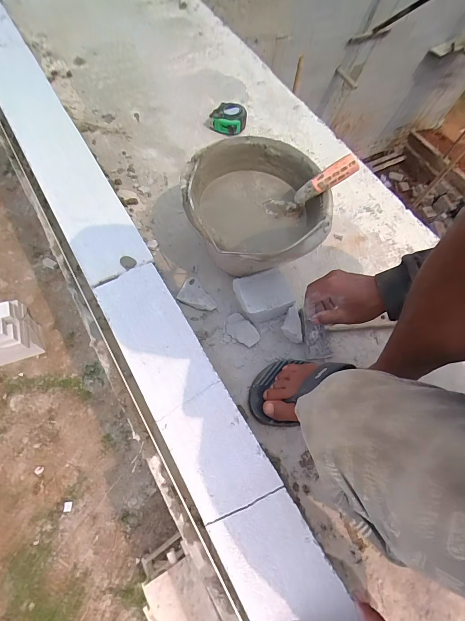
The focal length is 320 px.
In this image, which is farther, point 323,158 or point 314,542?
point 323,158

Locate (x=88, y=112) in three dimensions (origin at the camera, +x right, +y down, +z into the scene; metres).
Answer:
(-0.358, -0.491, 0.784)

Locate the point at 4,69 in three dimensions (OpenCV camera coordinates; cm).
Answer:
(-42.5, -44.8, 59.0)

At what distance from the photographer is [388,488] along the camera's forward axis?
0.849 feet

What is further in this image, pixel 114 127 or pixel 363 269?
pixel 114 127

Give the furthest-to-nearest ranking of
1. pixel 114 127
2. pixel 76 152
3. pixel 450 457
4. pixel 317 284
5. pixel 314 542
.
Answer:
pixel 114 127 → pixel 76 152 → pixel 317 284 → pixel 314 542 → pixel 450 457

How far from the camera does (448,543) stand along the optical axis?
243 millimetres

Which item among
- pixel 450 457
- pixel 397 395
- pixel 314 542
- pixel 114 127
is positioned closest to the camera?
pixel 450 457

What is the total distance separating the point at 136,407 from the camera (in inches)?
19.14

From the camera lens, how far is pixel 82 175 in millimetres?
520

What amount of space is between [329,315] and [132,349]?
0.931 feet

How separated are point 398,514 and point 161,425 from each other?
24.9cm

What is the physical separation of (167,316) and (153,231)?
28.5cm

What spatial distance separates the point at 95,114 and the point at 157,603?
2763mm

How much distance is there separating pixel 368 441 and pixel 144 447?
0.334 m

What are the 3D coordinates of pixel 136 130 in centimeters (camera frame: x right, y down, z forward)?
(-23.6, -44.1, 77.7)

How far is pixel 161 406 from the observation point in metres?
0.381

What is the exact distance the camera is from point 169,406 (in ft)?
1.254

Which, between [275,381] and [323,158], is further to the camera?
[323,158]

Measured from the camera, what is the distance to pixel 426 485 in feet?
0.816

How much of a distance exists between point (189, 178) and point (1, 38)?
57.3 cm

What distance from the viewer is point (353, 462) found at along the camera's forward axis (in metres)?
0.272

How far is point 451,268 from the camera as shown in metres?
0.254
